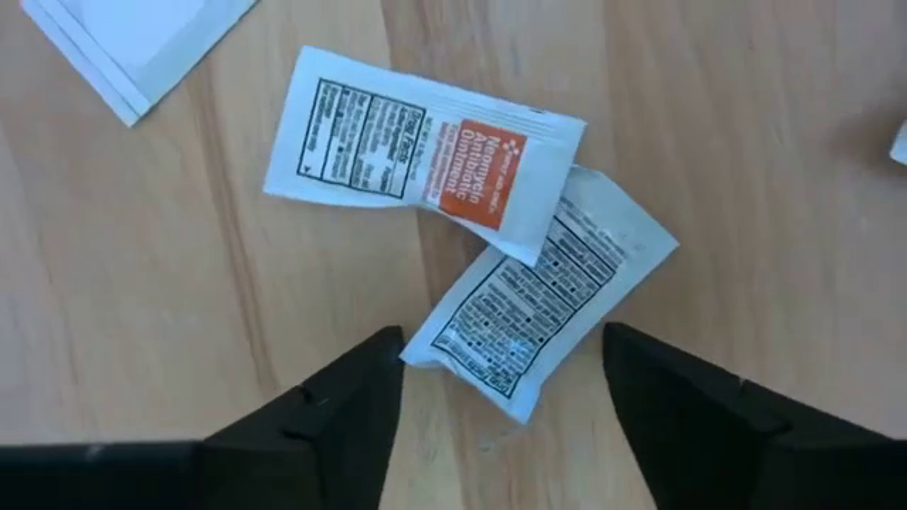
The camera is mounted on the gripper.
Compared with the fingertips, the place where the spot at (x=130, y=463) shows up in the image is lower.
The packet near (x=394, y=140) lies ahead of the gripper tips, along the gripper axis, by 0.7 centimetres.
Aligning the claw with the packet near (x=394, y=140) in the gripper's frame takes 2.4 centimetres left and 4.5 centimetres up.
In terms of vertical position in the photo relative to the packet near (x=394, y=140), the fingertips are further down.
